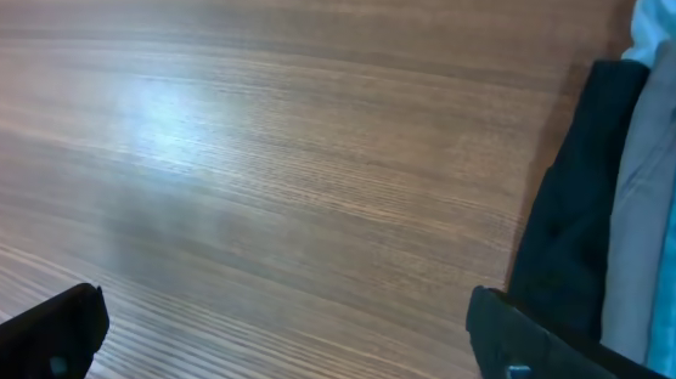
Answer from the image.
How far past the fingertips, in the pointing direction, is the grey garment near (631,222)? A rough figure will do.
About 7 inches along the axis.

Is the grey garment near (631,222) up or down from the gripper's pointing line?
Move the gripper down.

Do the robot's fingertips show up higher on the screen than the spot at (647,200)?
No.

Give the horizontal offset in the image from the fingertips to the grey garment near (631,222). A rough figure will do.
It comes to 10 inches to the right.

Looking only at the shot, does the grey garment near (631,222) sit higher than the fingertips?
Yes.

